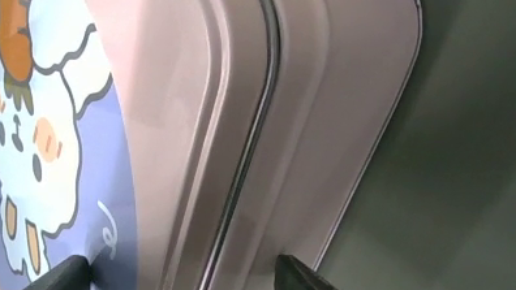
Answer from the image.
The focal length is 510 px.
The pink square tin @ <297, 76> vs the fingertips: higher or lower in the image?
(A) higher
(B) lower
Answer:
A
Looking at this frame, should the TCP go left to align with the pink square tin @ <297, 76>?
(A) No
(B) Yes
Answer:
A
